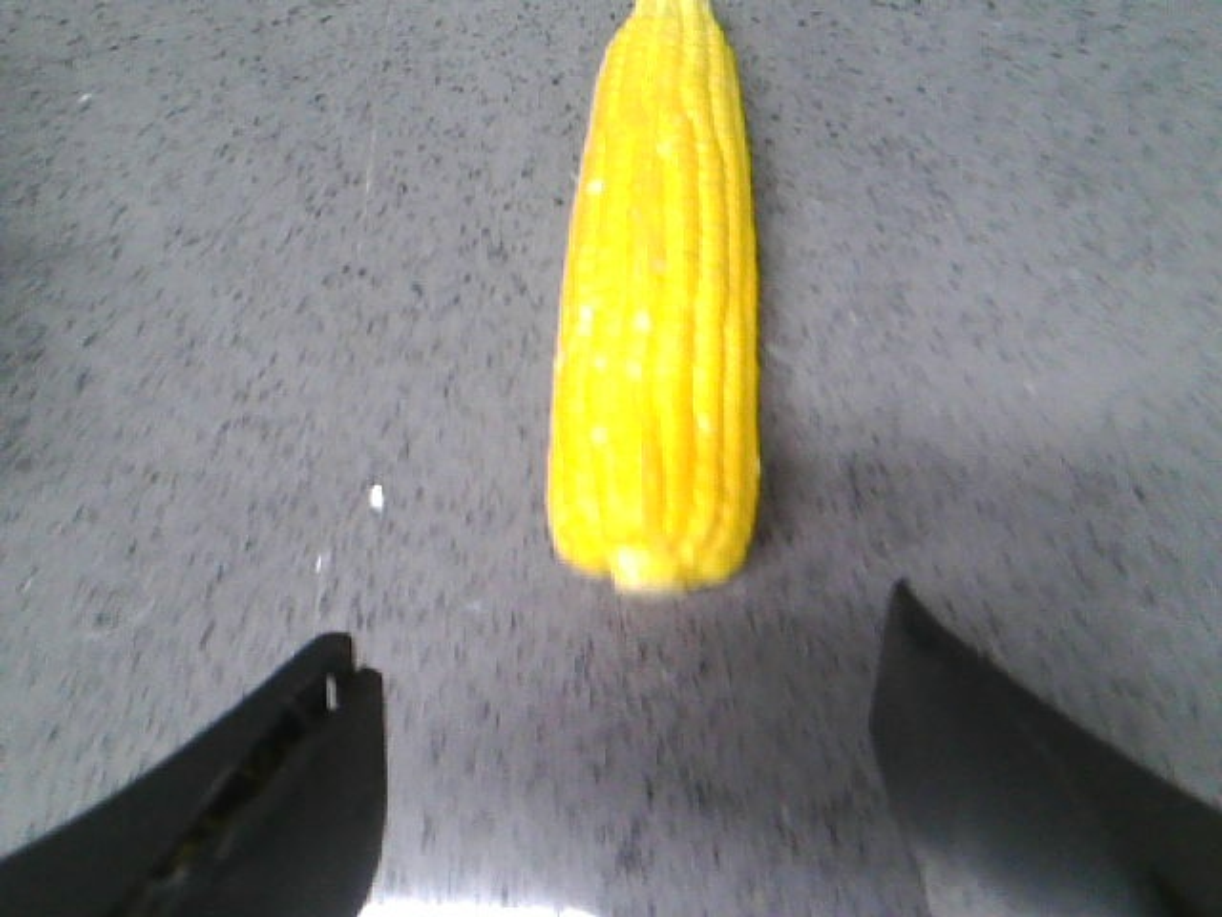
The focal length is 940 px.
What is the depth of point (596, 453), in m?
0.214
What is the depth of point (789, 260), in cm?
27.7
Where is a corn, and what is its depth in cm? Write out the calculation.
Location: (655, 327)
Edges: (562, 296), (758, 296)
Span in the image = 758 − 562 = 196 px
Physical span ≈ 5.0 cm
Distance = focal length × physical span ÷ span in the image = 940 × 5.0 ÷ 196 = 24.0 cm
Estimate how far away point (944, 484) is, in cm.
25.4
